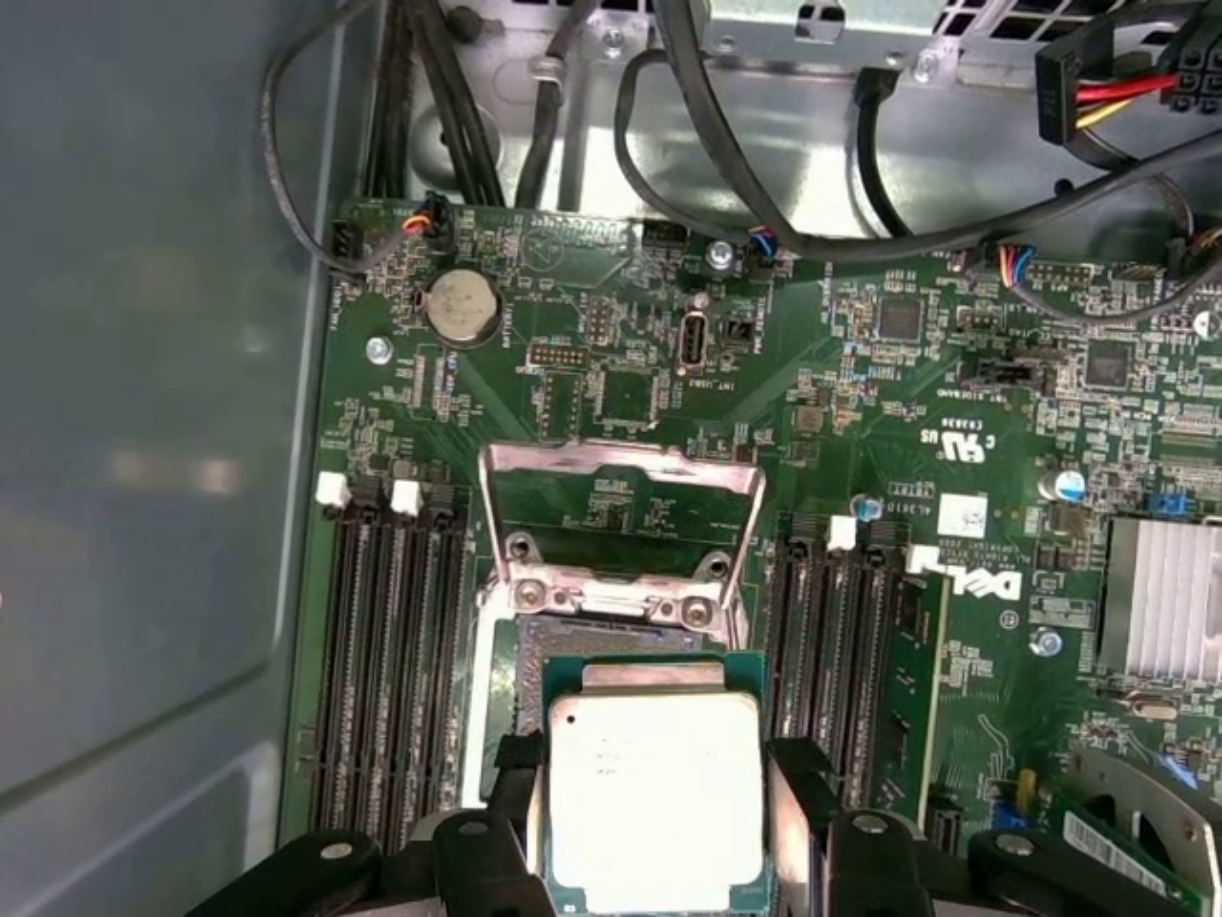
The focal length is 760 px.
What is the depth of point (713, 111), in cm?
15.3
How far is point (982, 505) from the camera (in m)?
0.209
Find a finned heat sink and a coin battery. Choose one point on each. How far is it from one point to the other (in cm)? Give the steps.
Finned heat sink: pixel (1159, 598), depth ≈ 19.8 cm
Coin battery: pixel (461, 304), depth ≈ 21.2 cm
Gap in the image plane ≈ 20.5 cm
Depth gap = 21.2 − 19.8 = 1.4 cm
Distance = √(gap in the image plane² + depth gap²) = √(20.5² + 1.4²) = 20.5 cm
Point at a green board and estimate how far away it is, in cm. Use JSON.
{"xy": [879, 411], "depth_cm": 21.1}
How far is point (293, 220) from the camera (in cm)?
18.6
